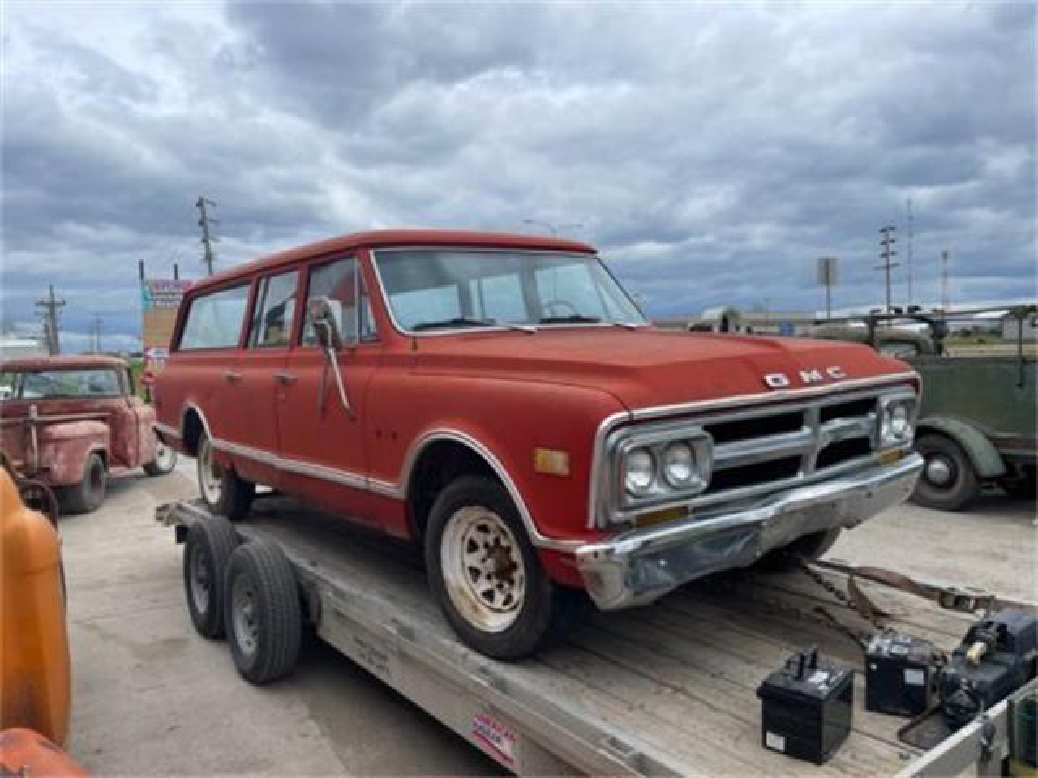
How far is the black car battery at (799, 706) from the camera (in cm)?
257.6
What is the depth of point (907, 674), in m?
2.816
